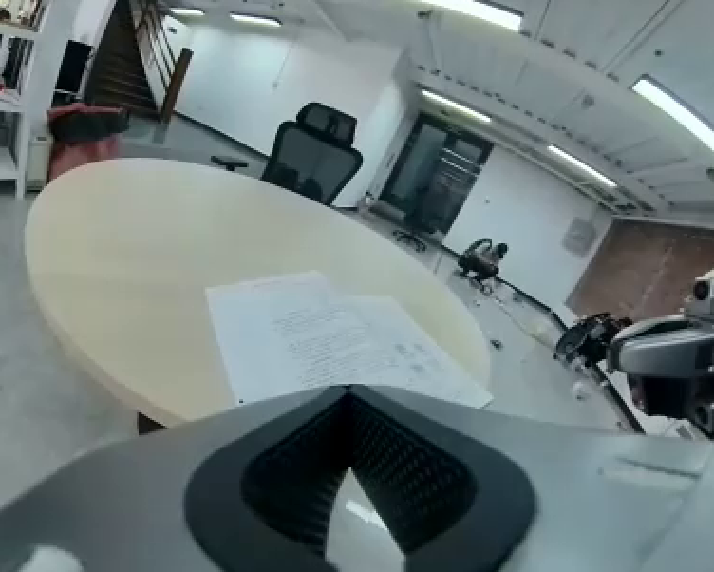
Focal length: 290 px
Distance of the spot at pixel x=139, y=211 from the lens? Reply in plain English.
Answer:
The depth is 395 millimeters.
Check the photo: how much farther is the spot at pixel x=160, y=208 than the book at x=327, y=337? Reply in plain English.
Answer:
Looks like 116 millimeters.
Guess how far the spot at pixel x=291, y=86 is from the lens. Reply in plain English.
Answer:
Somewhere near 4036 millimeters.
